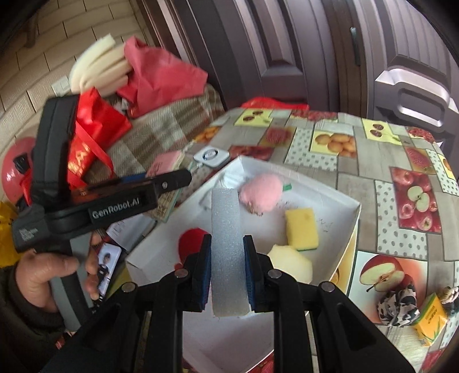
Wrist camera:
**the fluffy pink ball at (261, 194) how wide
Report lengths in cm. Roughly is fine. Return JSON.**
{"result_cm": 8}

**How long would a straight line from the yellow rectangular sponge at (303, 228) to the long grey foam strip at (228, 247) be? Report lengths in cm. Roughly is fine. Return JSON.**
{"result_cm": 15}

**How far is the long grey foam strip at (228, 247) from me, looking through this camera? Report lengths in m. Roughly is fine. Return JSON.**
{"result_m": 0.11}

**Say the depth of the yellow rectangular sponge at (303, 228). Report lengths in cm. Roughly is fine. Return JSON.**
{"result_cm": 22}

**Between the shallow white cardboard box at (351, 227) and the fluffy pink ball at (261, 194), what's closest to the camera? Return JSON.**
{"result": "shallow white cardboard box"}

